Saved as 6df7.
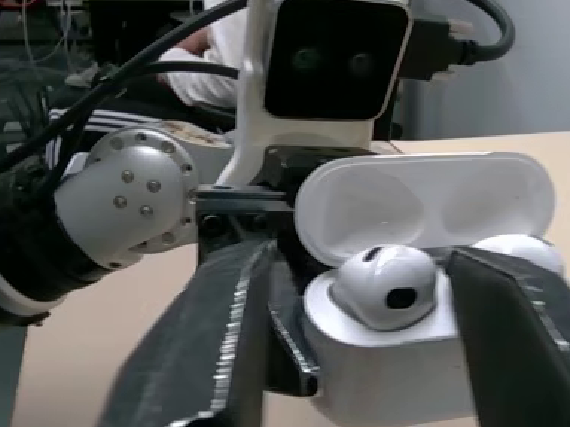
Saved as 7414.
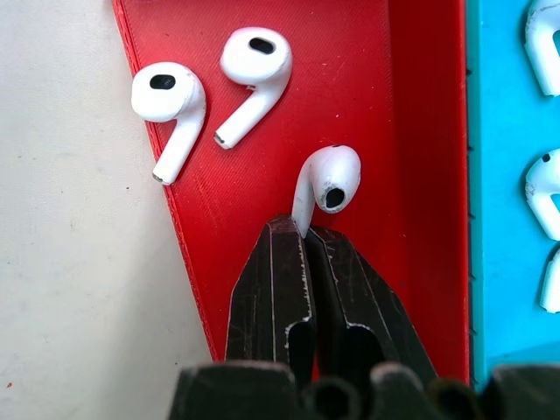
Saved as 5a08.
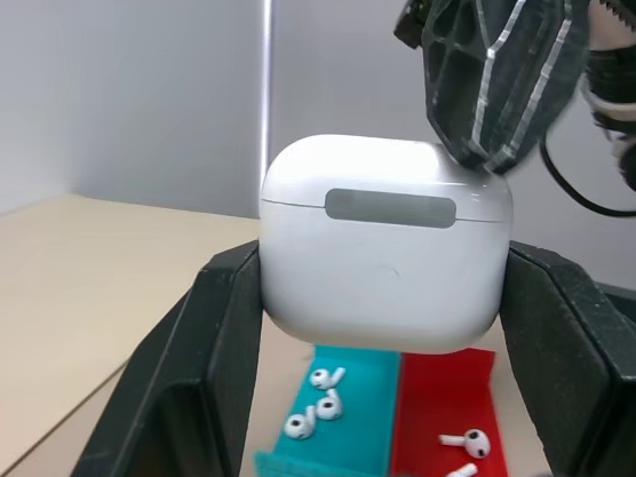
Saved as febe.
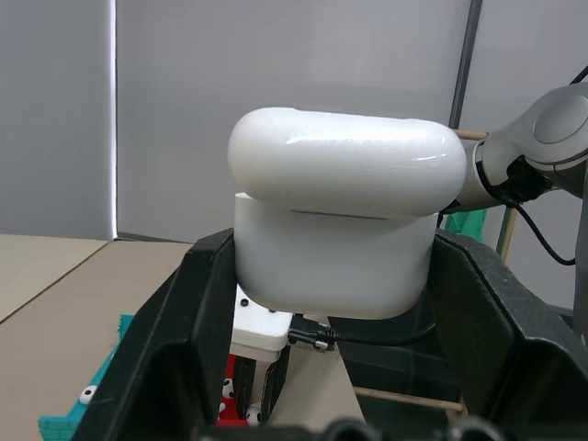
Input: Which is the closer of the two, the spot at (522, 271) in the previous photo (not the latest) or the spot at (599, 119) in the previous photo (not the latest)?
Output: the spot at (522, 271) in the previous photo (not the latest)
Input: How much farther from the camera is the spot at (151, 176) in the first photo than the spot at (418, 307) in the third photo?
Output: 16cm
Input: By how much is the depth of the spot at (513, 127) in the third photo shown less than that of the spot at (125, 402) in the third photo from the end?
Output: 4cm
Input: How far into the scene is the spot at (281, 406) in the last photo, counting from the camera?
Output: about 31cm
